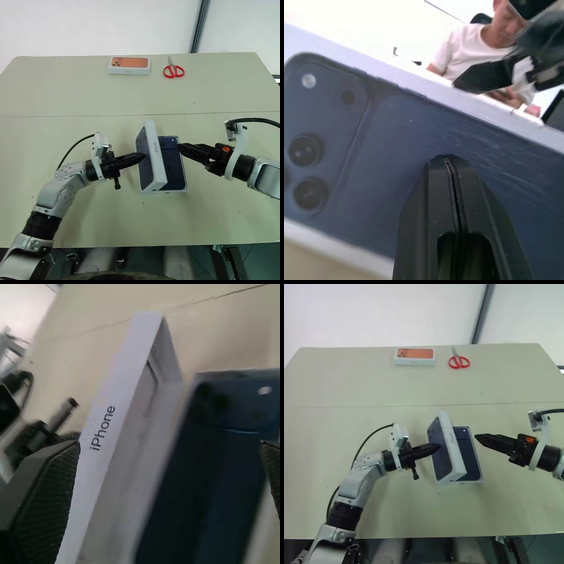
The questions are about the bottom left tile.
The spot at pixel (x=102, y=450) or the spot at pixel (x=75, y=469): which one is nearer the camera?
A) the spot at pixel (x=102, y=450) B) the spot at pixel (x=75, y=469)
-> B)
Checking: how far is the spot at pixel (x=88, y=437) from my camera right now?
A) 4.1 centimeters B) 36.5 centimeters C) 17.7 centimeters D) 8.5 centimeters
-> C)
How far is the spot at pixel (x=50, y=534) from me, looking through this camera?
A) 7.1 centimeters B) 13.7 centimeters
-> A)
Find the distance between the spot at pixel (x=143, y=360) and the camera.
A) 36.6 centimeters B) 9.3 centimeters C) 18.5 centimeters
-> C)
Where along the depth axis is the spot at pixel (x=95, y=446), counting from the camera?
A) 17.0 centimeters B) 34.5 centimeters
-> A)
What's the camera depth reading for the spot at pixel (x=115, y=438)?
A) 16.7 centimeters B) 9.0 centimeters C) 4.8 centimeters D) 31.0 centimeters
-> A)
Between the spot at pixel (x=50, y=534) and the spot at pixel (x=95, y=446), how far is it?
A) 2.7 centimeters B) 1.4 centimeters C) 10.0 centimeters D) 5.2 centimeters
-> C)
